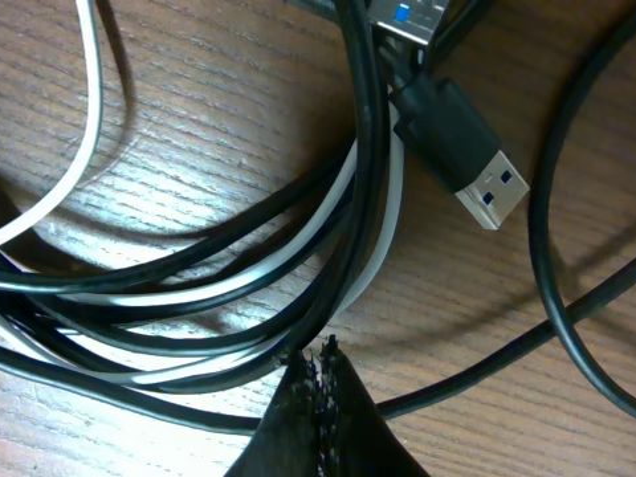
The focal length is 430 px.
Looking at this photo, what's the depth of the spot at pixel [102, 19]? Round it. Answer: 0.09 meters
Range to the spot at pixel [223, 138]? Round it. Answer: 0.10 meters
I wonder if the spot at pixel [28, 455] is further away from the camera than the black USB plug at [478, 162]. Return a boolean. Answer: True
Quick one: depth of the spot at pixel [212, 187]? Round it. Answer: 0.11 meters
quick check: the spot at pixel [563, 19] or the spot at pixel [306, 444] closer to cam? Answer: The spot at pixel [306, 444]
Range to the spot at pixel [244, 455]? Round it. Answer: 0.06 meters
So how far is the spot at pixel [306, 444] from the black USB plug at [478, 162]? Round it. Answer: 0.07 meters
